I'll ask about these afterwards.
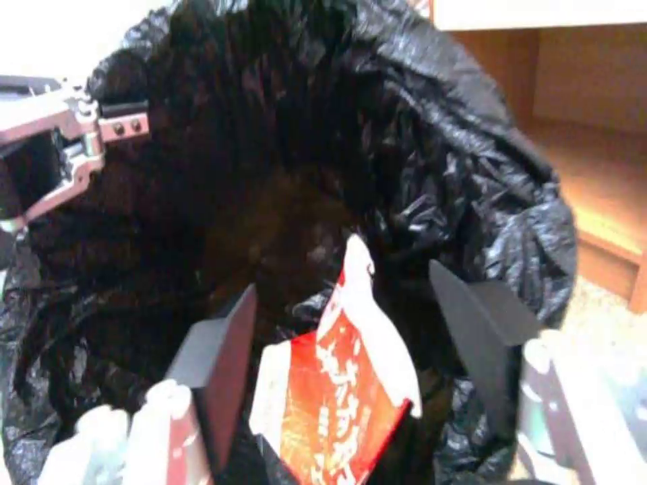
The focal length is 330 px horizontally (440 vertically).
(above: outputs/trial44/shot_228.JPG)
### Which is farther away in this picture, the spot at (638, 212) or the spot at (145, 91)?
The spot at (638, 212) sits farther back.

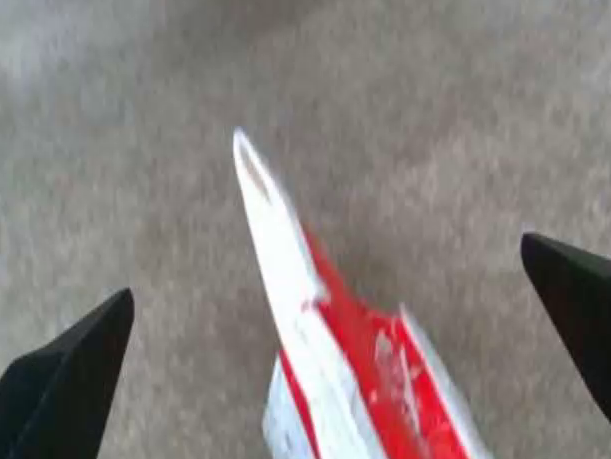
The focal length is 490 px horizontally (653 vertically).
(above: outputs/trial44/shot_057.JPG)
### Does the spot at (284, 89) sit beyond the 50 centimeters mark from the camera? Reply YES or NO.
NO

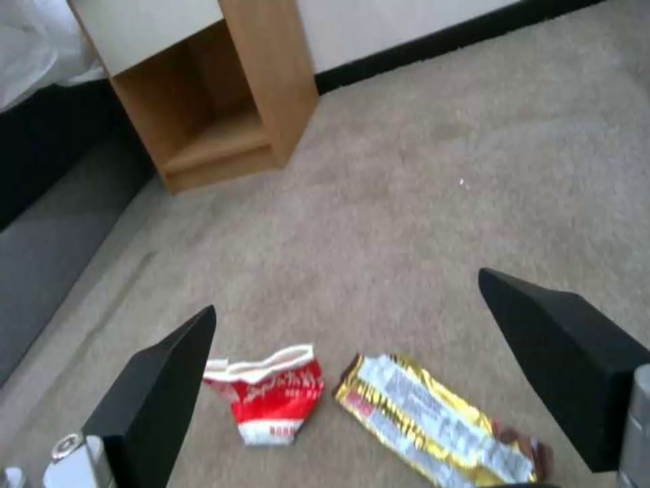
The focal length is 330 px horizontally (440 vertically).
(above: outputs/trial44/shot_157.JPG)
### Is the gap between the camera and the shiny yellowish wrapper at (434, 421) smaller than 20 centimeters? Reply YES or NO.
NO

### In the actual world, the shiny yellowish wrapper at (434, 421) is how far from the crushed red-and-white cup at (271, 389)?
17.7 centimeters

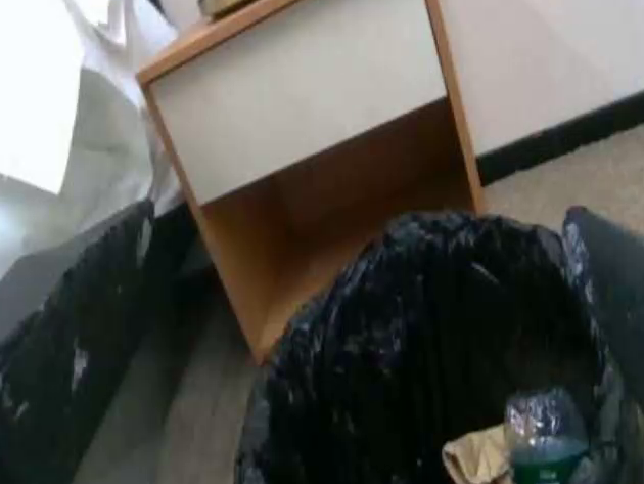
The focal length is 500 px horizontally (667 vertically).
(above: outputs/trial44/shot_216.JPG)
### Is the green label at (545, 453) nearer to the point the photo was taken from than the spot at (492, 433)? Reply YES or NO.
YES

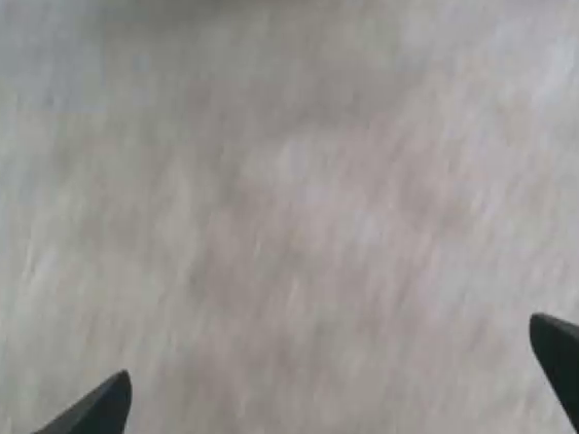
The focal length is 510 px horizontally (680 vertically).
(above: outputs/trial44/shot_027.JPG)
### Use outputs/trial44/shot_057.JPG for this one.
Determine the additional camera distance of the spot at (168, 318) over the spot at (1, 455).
Something like 15.0 centimeters.

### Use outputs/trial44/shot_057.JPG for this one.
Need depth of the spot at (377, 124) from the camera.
Approximately 25.5 centimeters.

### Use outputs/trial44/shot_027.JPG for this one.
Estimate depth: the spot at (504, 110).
Roughly 38.5 centimeters from the viewpoint.

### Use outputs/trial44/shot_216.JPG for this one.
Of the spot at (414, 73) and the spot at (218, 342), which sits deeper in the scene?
I think the spot at (218, 342).

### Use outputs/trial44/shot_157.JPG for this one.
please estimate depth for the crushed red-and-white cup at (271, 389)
The depth is 37.8 centimeters.

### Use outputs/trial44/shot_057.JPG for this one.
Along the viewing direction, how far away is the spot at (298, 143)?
Close to 25.7 centimeters.

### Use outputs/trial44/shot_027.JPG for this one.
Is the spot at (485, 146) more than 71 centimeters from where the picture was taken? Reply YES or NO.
NO

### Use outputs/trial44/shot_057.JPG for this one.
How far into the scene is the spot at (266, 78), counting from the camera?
28.0 centimeters from the camera.

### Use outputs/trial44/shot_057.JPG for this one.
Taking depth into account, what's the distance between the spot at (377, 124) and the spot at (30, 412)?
About 20.1 centimeters.

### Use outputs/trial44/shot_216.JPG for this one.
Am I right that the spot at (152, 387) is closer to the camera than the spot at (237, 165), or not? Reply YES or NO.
NO

